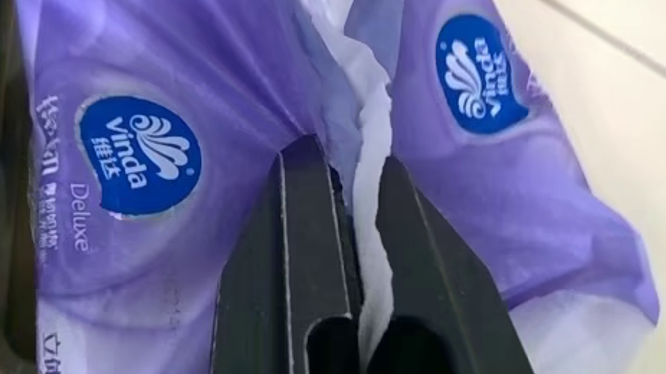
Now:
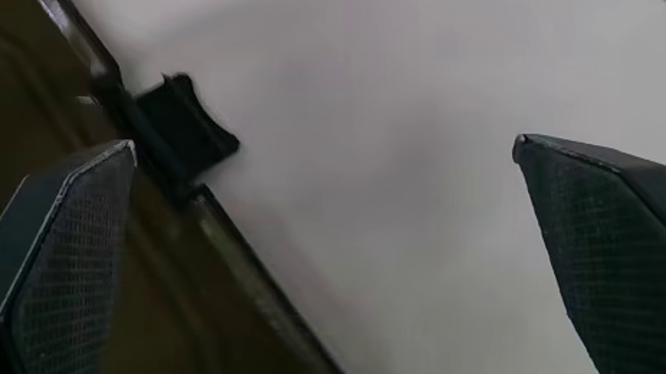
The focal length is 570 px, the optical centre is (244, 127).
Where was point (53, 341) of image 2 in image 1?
on the gripper
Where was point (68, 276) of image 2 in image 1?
on the gripper
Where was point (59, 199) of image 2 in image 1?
on the gripper
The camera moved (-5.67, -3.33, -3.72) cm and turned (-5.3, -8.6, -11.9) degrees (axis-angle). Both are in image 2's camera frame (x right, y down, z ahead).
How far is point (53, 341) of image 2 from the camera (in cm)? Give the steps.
Same point in image 1: it moves with the camera, so can't triangulate
Estimated depth ≈ 6.6 cm
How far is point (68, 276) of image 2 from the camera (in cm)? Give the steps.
Same point in image 1: it moves with the camera, so can't triangulate
Estimated depth ≈ 7.1 cm
